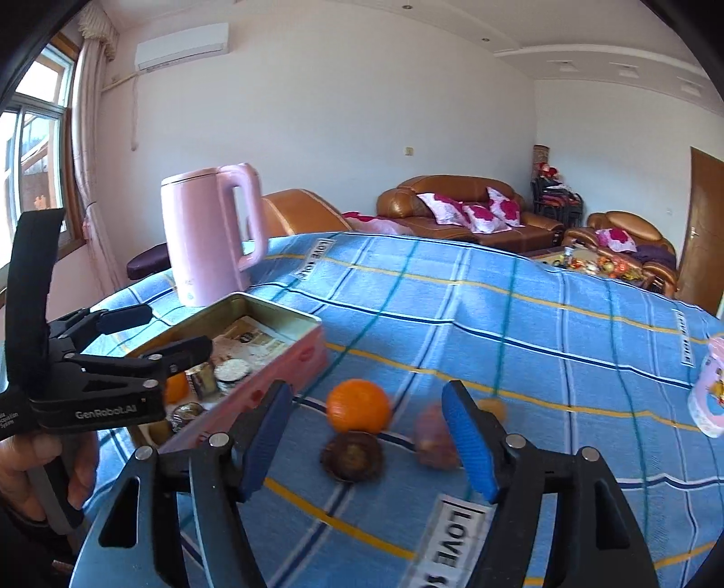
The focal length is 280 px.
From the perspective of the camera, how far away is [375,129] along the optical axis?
220.7 cm

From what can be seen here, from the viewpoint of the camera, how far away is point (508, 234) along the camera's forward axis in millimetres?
2265

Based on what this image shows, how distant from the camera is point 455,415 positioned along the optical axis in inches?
3.73

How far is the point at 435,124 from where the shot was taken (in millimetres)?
2422

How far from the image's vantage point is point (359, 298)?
14.86 inches

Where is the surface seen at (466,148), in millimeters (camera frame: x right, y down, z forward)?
(1189, -1912, 2706)

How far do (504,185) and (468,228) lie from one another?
142.5 cm

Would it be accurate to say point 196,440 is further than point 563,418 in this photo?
No

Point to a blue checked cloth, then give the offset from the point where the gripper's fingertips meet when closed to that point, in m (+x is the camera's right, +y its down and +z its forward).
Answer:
(497, 316), offset (0.156, -0.030, 0.175)

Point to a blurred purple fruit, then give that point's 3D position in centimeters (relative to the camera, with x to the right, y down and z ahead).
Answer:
(434, 436), at (4.1, 7.5, 15.1)

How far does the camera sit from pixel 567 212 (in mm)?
2751

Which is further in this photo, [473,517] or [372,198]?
[372,198]

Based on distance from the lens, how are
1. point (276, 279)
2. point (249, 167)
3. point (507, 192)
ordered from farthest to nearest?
point (507, 192)
point (276, 279)
point (249, 167)

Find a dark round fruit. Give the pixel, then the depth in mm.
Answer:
[354,457], 158 mm

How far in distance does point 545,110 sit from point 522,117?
537 mm

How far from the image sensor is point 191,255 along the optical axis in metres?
0.36

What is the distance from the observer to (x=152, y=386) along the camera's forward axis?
0.312 ft

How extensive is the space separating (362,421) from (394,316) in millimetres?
177

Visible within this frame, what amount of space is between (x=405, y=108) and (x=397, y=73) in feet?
1.37

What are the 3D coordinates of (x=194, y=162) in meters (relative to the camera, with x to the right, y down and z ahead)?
(-1.350, -1.173, 1.655)
